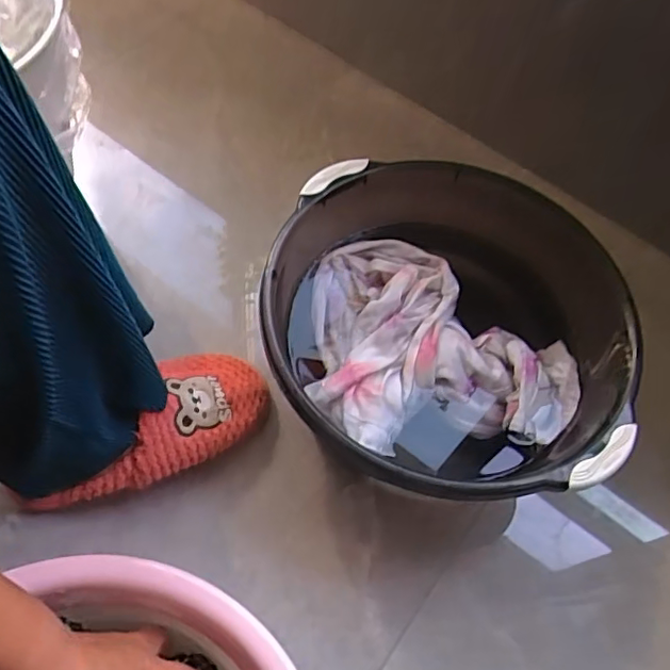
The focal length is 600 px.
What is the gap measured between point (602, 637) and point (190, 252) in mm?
642

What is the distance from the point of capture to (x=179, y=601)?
0.45 m

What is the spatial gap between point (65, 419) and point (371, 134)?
0.64 m

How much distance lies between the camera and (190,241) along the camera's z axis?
0.79 metres

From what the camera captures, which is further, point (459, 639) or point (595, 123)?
point (595, 123)

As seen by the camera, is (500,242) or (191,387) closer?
(191,387)

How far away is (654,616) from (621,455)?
235 millimetres

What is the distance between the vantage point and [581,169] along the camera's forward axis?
107.0 cm

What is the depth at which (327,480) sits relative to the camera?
0.64m

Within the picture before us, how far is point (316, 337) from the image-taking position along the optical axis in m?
0.65

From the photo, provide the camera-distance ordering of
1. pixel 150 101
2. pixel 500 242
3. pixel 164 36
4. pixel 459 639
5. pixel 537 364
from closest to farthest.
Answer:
pixel 459 639
pixel 537 364
pixel 500 242
pixel 150 101
pixel 164 36

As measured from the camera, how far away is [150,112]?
91.0 centimetres

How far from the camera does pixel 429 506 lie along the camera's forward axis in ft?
2.07

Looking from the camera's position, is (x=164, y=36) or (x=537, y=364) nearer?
(x=537, y=364)

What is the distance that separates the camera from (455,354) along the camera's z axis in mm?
615

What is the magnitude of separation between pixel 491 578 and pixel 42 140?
547 mm

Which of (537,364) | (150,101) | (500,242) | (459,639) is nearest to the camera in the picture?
(459,639)

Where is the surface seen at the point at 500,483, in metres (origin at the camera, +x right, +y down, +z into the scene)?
(0.138, 0.124, 0.500)

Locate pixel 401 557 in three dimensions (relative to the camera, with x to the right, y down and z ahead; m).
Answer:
(0.067, 0.225, 0.604)

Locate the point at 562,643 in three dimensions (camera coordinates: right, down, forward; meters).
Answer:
(0.225, 0.304, 0.588)

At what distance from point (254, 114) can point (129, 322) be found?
1.805 ft

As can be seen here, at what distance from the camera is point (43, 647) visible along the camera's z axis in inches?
13.94

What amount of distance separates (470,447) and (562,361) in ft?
0.48
